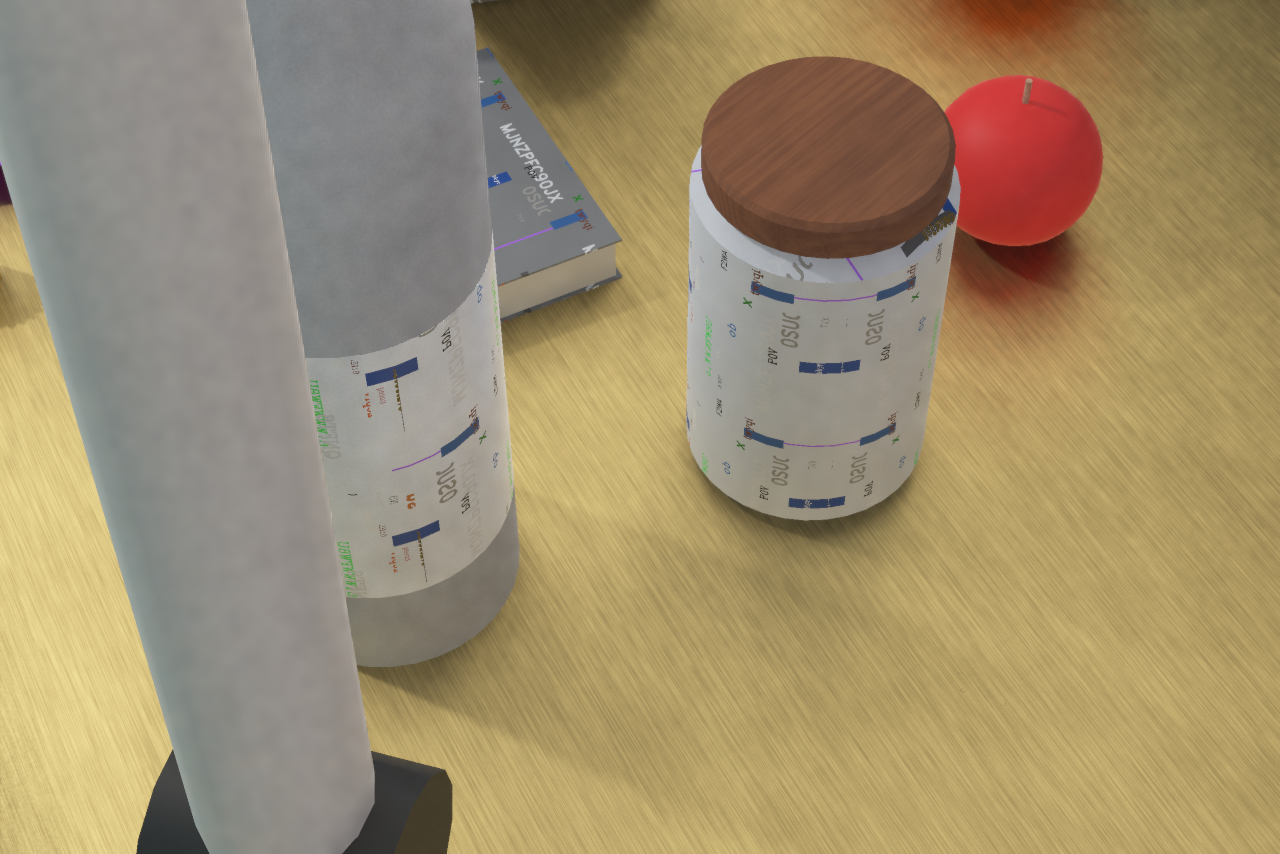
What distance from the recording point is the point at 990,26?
0.90 metres

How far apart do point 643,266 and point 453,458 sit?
20.1 cm

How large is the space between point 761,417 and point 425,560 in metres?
0.12

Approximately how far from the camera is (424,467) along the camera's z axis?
631 mm

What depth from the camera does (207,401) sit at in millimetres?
387

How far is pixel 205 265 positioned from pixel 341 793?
17.7 centimetres

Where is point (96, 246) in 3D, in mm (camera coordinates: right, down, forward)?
(-90, -30, 356)

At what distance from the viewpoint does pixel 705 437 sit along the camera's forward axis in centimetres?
73.1

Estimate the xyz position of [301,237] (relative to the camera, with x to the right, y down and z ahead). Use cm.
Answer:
(-8.6, -4.8, 54.7)

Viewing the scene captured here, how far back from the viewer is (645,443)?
0.76m

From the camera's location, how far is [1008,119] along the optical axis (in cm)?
78.2

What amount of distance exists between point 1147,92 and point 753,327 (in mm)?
292

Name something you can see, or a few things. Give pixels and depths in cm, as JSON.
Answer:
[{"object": "jar", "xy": [817, 284], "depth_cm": 64.2}]

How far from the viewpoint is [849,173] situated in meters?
0.64

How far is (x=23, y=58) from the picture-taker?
0.33 metres

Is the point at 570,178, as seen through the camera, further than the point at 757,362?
Yes

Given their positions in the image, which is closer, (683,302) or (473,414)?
(473,414)

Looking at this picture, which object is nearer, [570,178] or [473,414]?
[473,414]
